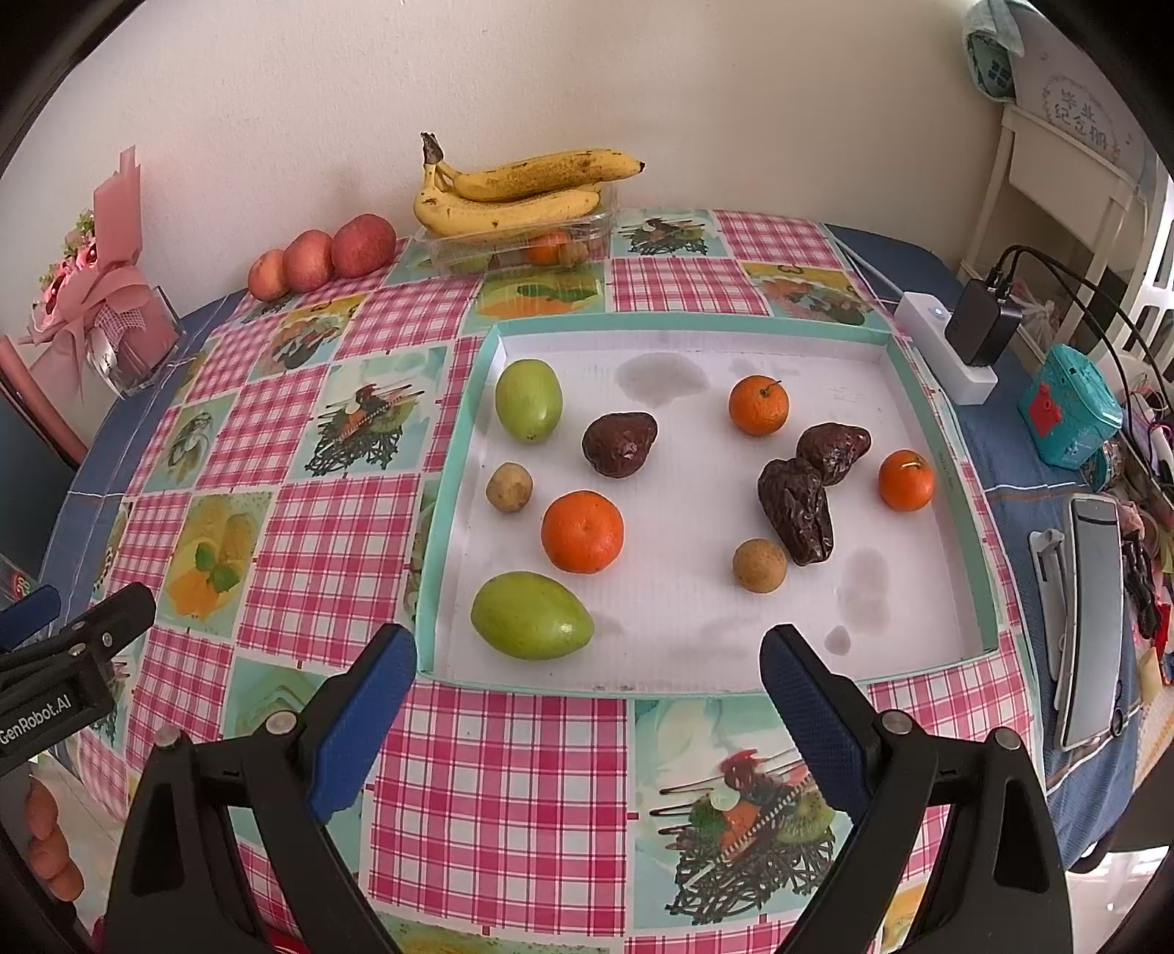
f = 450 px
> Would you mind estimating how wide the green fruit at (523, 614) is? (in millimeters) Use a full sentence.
To fit around the green fruit at (523, 614), the fingers should spread 52mm.
